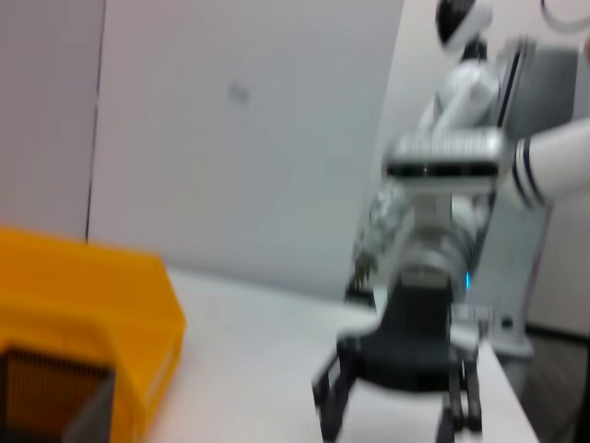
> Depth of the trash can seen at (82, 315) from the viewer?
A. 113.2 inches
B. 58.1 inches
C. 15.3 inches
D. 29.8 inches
C.
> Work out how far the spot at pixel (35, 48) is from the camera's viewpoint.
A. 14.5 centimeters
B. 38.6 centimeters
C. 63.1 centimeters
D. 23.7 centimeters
C.
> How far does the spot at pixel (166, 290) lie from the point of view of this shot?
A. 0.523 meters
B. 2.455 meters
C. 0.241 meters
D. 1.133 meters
A.
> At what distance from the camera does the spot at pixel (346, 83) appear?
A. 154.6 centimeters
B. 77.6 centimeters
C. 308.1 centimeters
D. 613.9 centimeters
B.
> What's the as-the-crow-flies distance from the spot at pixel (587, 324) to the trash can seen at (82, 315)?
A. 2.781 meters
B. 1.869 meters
A.
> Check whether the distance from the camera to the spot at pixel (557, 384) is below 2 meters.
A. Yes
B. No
B.
